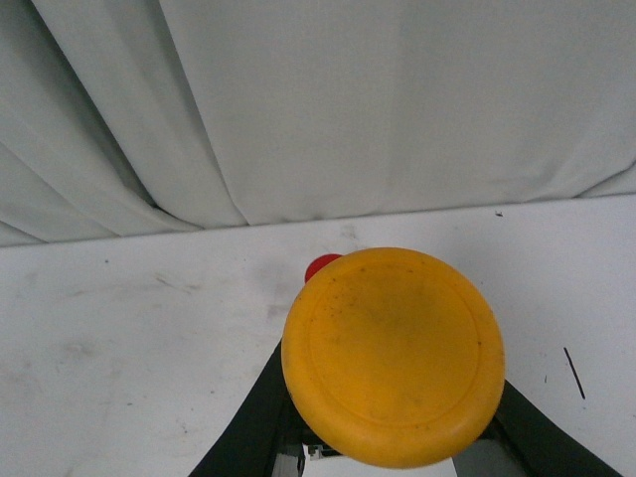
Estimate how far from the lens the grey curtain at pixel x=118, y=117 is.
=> Approximately 26.4 centimetres
